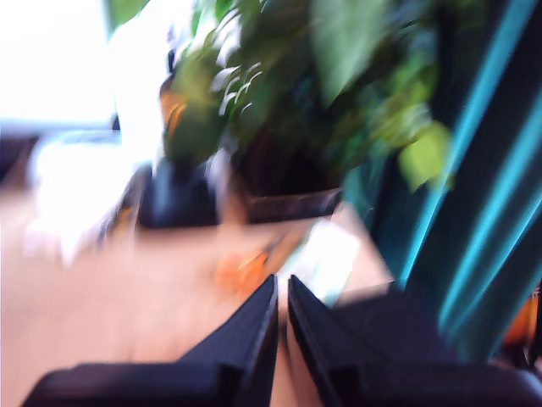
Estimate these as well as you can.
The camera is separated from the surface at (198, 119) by 39.0 centimetres.
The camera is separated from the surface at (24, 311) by 37.6 centimetres.
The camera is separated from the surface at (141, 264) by 42.8 centimetres.
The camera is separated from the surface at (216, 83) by 37.0 centimetres.
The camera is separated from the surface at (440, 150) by 35.6 centimetres.
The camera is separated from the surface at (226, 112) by 40.4 centimetres.
